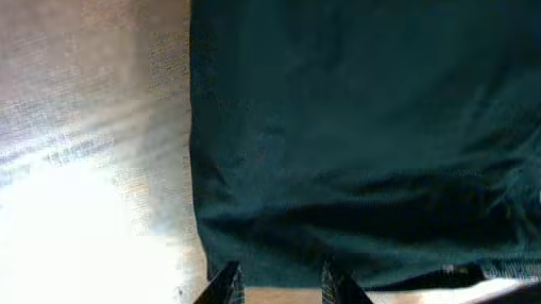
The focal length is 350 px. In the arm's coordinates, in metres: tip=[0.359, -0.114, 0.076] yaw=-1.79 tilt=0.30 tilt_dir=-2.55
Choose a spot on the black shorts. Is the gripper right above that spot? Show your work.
Black shorts: pixel (371, 123)
Going straight down, the gripper lands at: (247, 128)
Offset right in the image ~ 0.060 m
Offset up in the image ~ -0.006 m
Image right, in the arm's axes = (cos(yaw), sin(yaw)) = (cos(-1.79), sin(-1.79)) = (-0.217, -0.976)
Image up, in the arm's axes = (-sin(yaw), cos(yaw)) = (0.976, -0.217)
Move = offset right * image right + offset up * image up = 0.060 * (-0.217, -0.976) + (-0.006) * (0.976, -0.217) = (-0.019, -0.057) m
New position = tip + move = (0.359, -0.114) + (-0.019, -0.057) = (0.340, -0.171) m
Length of the move = sqrt((-0.019)**2 + (-0.057)**2) = 0.060 m
Lined up (within 0.02 m)? 0.060 >= 0.02, so no
